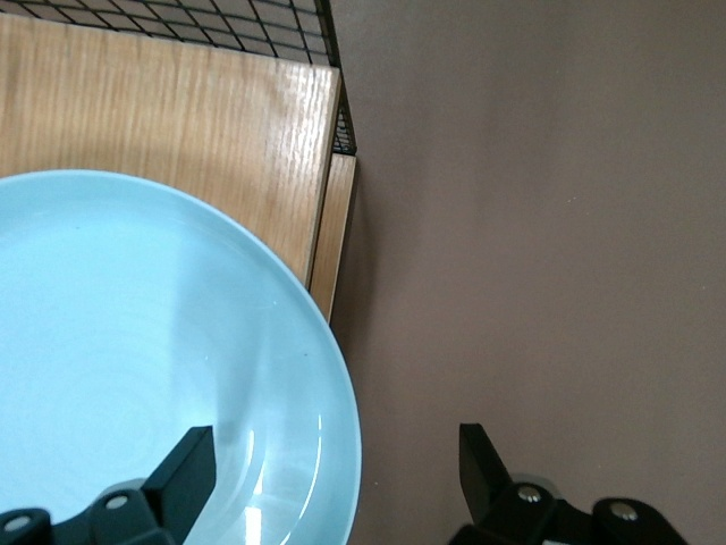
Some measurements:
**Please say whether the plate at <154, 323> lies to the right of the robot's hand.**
no

